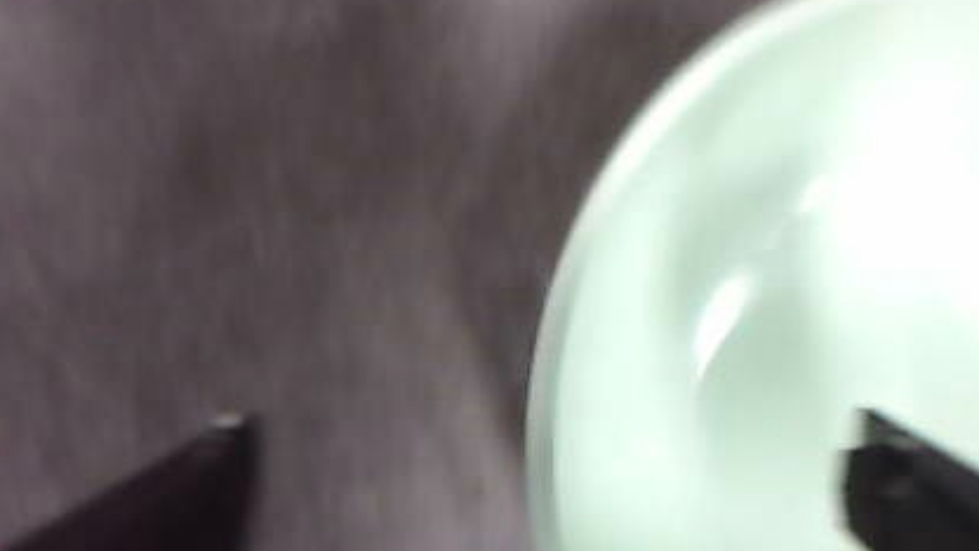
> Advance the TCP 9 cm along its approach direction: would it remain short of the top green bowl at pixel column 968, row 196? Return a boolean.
false
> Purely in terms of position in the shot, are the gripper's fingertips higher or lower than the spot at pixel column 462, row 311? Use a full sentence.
The gripper's fingertips are lower in the shot.
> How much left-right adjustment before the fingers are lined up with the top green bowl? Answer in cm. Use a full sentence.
With respect to the gripper tips, the lateral displacement of the top green bowl is 7.3 cm right.
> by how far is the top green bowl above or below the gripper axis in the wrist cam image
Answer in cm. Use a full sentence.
The gripper's vertical error to the top green bowl, expressed in its own frame, is 1.2 cm up.
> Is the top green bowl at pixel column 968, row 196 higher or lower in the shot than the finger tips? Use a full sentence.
In the shot, the top green bowl at pixel column 968, row 196 appears higher than the finger tips.
